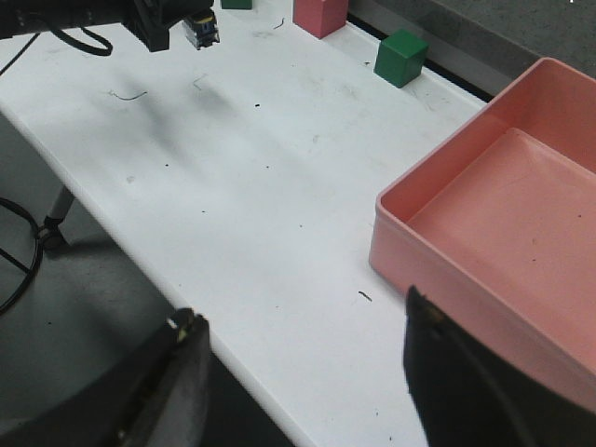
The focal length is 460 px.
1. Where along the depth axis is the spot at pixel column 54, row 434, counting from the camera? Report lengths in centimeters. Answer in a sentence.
Looking through the camera, the spot at pixel column 54, row 434 is about 6.4cm away.
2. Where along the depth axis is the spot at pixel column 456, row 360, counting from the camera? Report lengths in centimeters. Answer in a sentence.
Looking through the camera, the spot at pixel column 456, row 360 is about 8.3cm away.
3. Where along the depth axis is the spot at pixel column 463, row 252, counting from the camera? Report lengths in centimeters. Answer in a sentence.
Looking through the camera, the spot at pixel column 463, row 252 is about 48.2cm away.
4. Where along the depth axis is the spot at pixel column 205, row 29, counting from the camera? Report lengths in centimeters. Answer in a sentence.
Looking through the camera, the spot at pixel column 205, row 29 is about 49.1cm away.
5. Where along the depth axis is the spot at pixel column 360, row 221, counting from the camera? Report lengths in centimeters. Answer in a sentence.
Looking through the camera, the spot at pixel column 360, row 221 is about 50.6cm away.
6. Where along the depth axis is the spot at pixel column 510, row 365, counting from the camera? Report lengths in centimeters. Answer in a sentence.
Looking through the camera, the spot at pixel column 510, row 365 is about 8.2cm away.
